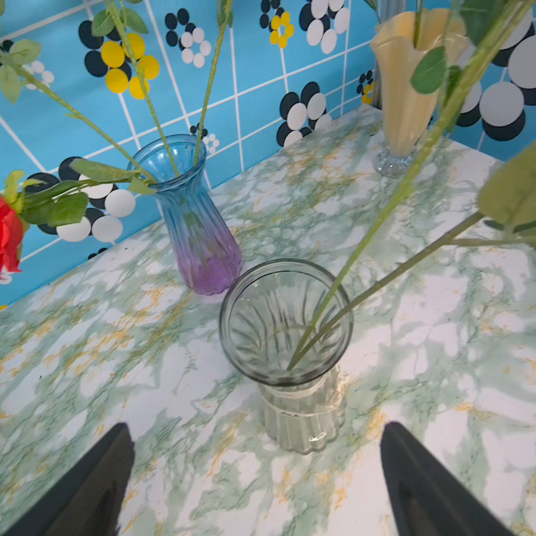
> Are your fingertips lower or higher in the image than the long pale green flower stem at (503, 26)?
lower
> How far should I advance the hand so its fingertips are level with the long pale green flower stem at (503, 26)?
11.4 centimetres
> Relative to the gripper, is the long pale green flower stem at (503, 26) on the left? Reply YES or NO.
NO
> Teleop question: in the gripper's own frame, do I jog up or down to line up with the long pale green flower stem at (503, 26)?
up
